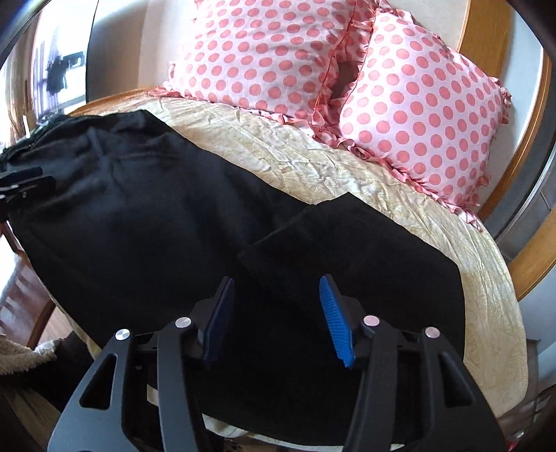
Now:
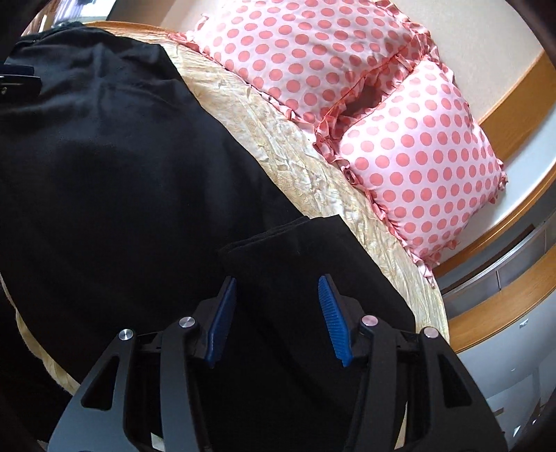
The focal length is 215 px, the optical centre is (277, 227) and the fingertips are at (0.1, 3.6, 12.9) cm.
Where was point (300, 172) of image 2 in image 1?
[305, 167]
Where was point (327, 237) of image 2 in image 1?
[339, 217]
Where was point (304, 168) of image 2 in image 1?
[308, 162]
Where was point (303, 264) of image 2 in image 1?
[319, 249]
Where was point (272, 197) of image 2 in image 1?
[277, 200]
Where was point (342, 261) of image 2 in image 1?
[361, 236]
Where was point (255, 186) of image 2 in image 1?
[260, 196]
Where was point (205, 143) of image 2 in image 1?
[207, 177]
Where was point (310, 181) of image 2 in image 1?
[317, 172]
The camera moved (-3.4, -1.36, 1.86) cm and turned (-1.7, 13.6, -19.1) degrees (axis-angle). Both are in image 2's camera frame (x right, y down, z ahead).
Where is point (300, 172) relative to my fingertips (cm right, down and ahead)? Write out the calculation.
Match in image 1: (305, 167)
Lens distortion: small
With the camera's turn undone = (305, 167) rotated by (1.7, -13.6, 19.1) degrees = (274, 165)
Disparity in x = 274 - 300 = -26 px
Pixels from centre = 274 - 277 = -3 px
Depth = (focal length × move right - pixels from centre × move ahead) / disparity = (215 × (-3.4) - (-3) × 1.86) / (-26) = (-731 - (-5.58)) / (-26) = -725.42 / (-26) = 27.9 cm
Right of the camera = (x - centre x) × depth / focal length = (300 - 277) × 27.9 / 215 = 3.0 cm
Down from the camera = (y - centre y) × depth / focal length = (172 - 227) × 27.9 / 215 = -7.1 cm
Offset = (right, down, depth) - fingertips = (3.0, -7.1, 27.9) - (0.1, 3.6, 12.9) = (2.9, -10.7, 15.0) cm
Between the fingers? no
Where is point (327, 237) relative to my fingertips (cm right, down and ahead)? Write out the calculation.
Match in image 1: (339, 217)
Lens distortion: small
With the camera's turn undone = (339, 217) rotated by (1.7, -13.6, 19.1) degrees = (288, 223)
Disparity in x = 288 - 327 = -39 px
Pixels from centre = 288 - 277 = 11 px
Depth = (focal length × move right - pixels from centre × move ahead) / disparity = (215 × (-3.4) - 11 × 1.86) / (-39) = (-731 - 20.46) / (-39) = -751.46 / (-39) = 19.3 cm
Right of the camera ≈ 4.6 cm
Down from the camera ≈ 1.0 cm
Offset = (right, down, depth) - fingertips = (4.6, 1.0, 19.3) - (0.1, 3.6, 12.9) = (4.5, -2.6, 6.4) cm
Between the fingers? no
